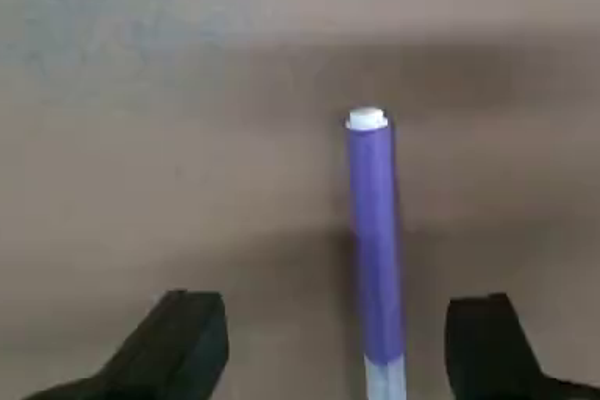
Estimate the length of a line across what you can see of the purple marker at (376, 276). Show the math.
True size: about 1.6 cm
Edges: (358, 278), (400, 275)
Size in pixels = sqrt((400 - 358)^2 + (278 - 275)^2) = 42 px
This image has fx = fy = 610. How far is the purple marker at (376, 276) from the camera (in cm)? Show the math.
Depth = focal length * true size / size in pixels = 610 * 1.6 / 42 = 23.2 cm
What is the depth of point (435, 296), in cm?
23.6
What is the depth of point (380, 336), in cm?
23.0
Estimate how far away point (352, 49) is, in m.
0.218
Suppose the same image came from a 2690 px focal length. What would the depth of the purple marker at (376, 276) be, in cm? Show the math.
Depth = focal length * true size / size in pixels = 2690 * 1.6 / 42 = 102.5 cm
